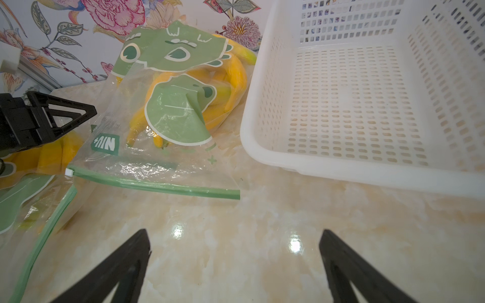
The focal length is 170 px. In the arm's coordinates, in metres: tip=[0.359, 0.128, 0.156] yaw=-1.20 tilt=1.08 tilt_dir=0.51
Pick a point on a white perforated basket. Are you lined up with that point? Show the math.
White perforated basket: at (315, 170)
Where the gripper would land if it went straight down: (265, 257)
Gap right in the image ≈ 0.059 m
Gap up in the image ≈ 0.057 m
Image right, in the arm's axes = (cos(yaw), sin(yaw)) = (cos(-1.20), sin(-1.20)) = (0.362, -0.932)
Image up, in the arm's axes = (-sin(yaw), cos(yaw)) = (0.932, 0.362)
Move = gap right * image right + gap up * image up = 0.059 * (0.362, -0.932) + 0.057 * (0.932, 0.362) = (0.074, -0.034) m
Target = tip + move = (0.359, 0.128) + (0.074, -0.034) = (0.433, 0.094) m
Distance to move = sqrt(0.074^2 + (-0.034)^2) = 0.081 m
Lined up (within 0.02 m)? 0.081 >= 0.02, so no
